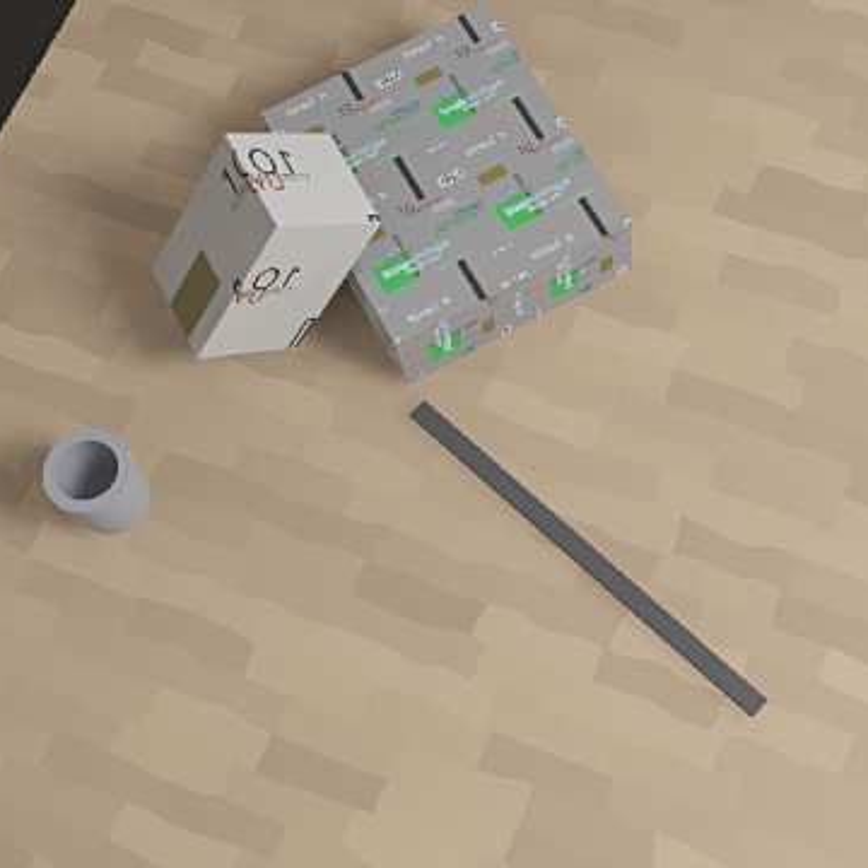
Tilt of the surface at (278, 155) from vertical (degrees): 51
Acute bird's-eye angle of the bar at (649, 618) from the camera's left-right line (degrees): 45
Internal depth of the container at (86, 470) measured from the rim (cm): 3.1
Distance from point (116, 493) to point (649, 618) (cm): 20.6
